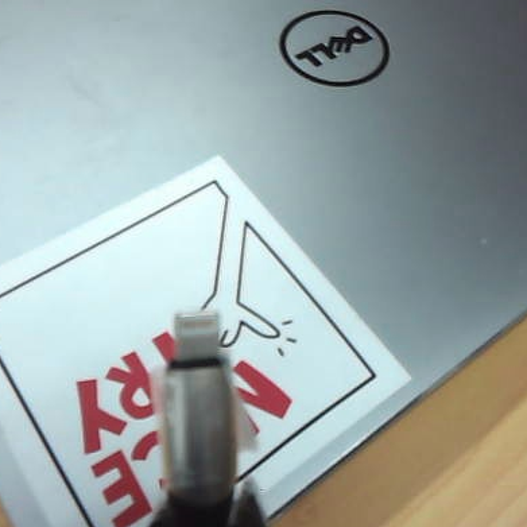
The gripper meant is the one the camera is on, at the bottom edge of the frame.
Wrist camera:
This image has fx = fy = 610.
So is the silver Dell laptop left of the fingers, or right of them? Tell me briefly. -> Right, as far as I can tell.
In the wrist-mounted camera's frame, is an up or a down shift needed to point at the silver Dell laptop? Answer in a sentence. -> Head up to aim at the silver Dell laptop.
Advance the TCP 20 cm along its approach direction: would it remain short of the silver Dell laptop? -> no
